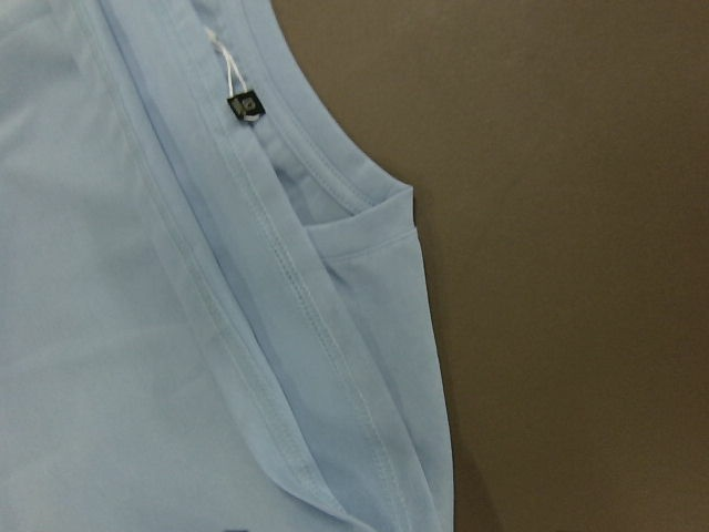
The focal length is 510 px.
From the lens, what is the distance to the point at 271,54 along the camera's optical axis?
0.251 m

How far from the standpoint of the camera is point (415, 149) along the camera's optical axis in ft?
0.766

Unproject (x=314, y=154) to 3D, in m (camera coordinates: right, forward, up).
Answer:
(-0.020, 0.246, 0.053)

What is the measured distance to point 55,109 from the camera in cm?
29.2

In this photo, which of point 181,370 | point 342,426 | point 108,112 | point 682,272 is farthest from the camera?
point 108,112

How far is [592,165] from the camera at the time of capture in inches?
8.42

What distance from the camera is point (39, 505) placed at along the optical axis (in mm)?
275

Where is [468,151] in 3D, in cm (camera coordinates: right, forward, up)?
(5.0, 22.7, 5.0)

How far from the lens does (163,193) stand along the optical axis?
26.8 cm

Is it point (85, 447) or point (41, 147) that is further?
point (41, 147)

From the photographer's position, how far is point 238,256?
254mm

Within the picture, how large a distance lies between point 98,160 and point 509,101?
8.52 inches

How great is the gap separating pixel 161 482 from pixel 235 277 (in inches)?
4.32

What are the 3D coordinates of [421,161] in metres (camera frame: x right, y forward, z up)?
(0.030, 0.233, 0.047)

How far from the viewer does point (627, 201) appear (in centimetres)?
20.9

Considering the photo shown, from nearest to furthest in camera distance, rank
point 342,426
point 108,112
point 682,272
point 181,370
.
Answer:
point 682,272 → point 342,426 → point 181,370 → point 108,112

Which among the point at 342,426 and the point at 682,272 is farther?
the point at 342,426

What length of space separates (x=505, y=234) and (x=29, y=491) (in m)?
0.284

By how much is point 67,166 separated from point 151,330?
4.23 inches

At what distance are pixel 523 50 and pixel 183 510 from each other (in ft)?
0.881

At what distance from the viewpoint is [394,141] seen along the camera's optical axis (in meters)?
0.236

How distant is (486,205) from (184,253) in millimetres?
151

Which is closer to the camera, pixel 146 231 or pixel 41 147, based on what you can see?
pixel 146 231
